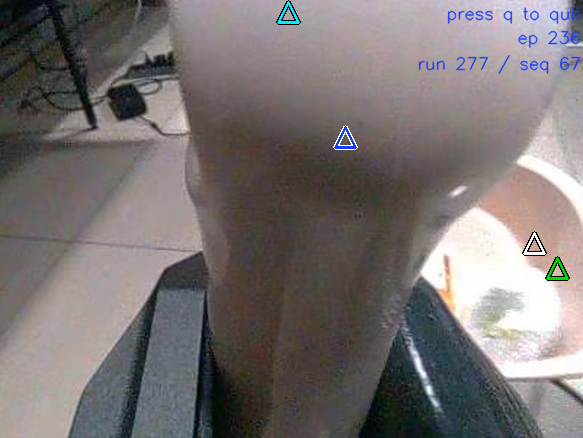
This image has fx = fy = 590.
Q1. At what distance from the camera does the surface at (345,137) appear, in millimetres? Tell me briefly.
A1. 54 mm from the camera.

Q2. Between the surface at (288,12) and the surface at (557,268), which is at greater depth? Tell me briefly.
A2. The surface at (557,268), I'd say.

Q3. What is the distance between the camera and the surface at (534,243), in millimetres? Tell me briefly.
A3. That's 600 mm.

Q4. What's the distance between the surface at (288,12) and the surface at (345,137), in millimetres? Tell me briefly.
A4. I get 12 mm.

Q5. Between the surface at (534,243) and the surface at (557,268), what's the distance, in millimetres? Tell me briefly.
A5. ~38 mm

